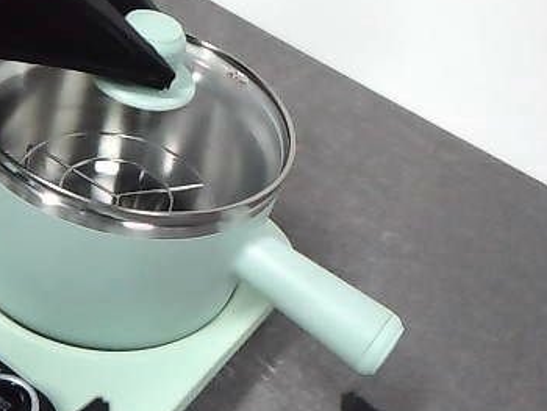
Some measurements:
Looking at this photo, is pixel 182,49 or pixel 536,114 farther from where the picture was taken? pixel 536,114
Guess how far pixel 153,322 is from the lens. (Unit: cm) 32.9
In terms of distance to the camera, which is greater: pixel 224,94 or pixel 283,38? pixel 283,38
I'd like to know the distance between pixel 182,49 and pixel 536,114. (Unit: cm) 46.0
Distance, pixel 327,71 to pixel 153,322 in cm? 46.4
